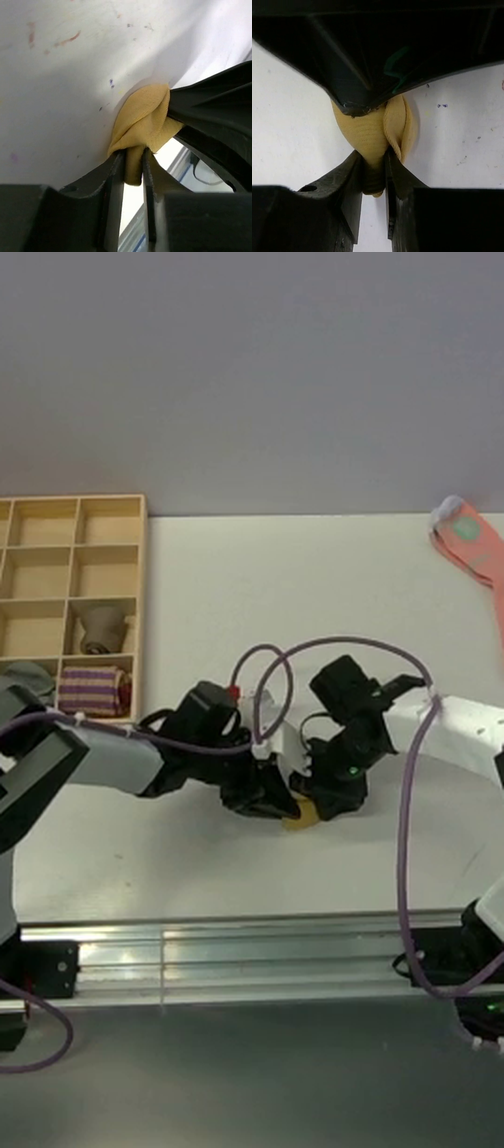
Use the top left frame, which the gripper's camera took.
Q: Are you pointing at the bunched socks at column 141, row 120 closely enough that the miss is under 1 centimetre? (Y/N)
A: N.
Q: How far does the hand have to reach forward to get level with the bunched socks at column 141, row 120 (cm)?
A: 0.5 centimetres.
